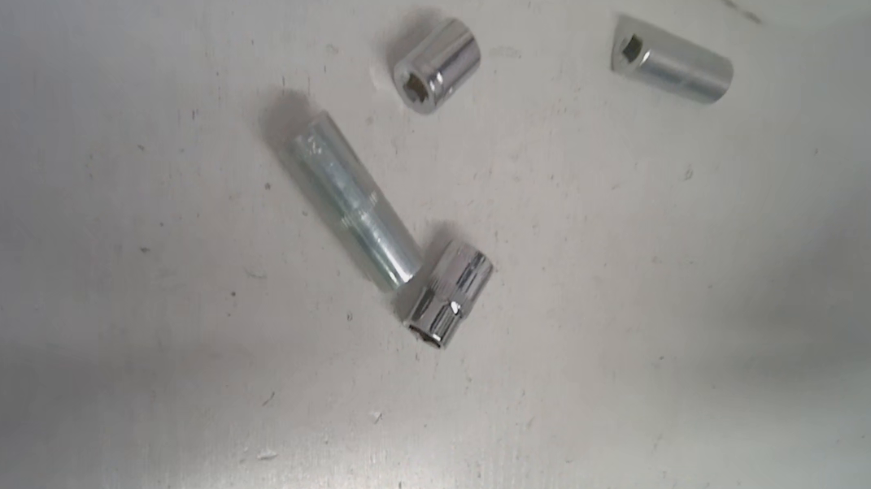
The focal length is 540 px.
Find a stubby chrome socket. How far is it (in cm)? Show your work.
Location: (459, 275)
Edges: (421, 338), (475, 250)
Size in pixels = √((475 − 421)² + (338 − 250)²) = 103 px
Actual size ≈ 3.4 cm
Depth = focal length × actual size / size in pixels = 540 × 3.4 / 103 = 17.8 cm
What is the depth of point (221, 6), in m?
0.146
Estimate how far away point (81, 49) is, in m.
0.133
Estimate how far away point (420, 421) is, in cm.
18.7
